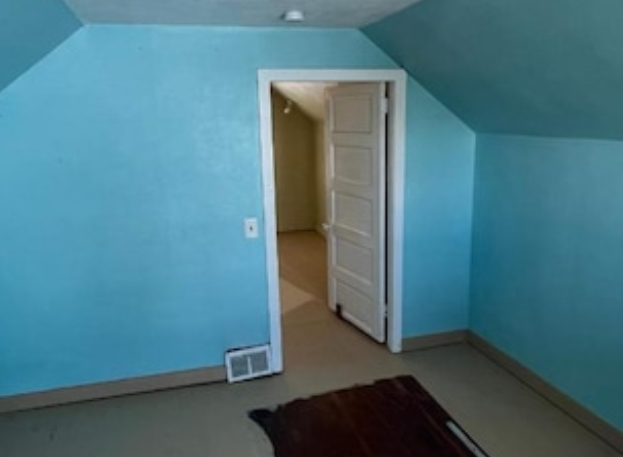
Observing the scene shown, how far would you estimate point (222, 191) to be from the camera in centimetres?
324

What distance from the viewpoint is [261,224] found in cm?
335

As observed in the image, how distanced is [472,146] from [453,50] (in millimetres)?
1065

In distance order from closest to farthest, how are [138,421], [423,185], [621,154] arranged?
[621,154] → [138,421] → [423,185]

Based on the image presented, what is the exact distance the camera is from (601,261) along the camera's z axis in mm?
2635

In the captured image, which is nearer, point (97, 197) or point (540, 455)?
point (540, 455)

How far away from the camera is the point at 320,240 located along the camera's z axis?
722 cm

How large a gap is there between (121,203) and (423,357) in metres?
2.26

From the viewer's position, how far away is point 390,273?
12.1ft

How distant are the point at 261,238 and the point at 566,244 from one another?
1807mm

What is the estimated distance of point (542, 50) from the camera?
2231mm

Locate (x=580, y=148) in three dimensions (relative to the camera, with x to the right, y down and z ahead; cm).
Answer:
(141, -41, 271)

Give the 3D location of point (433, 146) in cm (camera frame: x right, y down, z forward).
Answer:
(84, -56, 357)

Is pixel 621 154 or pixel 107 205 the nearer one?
pixel 621 154

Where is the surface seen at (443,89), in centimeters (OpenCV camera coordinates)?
(84, -87, 330)

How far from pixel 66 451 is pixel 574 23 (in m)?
3.09

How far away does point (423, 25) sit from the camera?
8.83 ft

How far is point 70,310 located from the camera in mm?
3131

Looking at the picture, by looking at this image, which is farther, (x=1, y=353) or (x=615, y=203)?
(x=1, y=353)

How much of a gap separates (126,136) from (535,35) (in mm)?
2198

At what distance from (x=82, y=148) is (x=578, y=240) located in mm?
2783

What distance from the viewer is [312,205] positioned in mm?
7727

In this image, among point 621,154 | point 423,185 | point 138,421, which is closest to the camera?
point 621,154
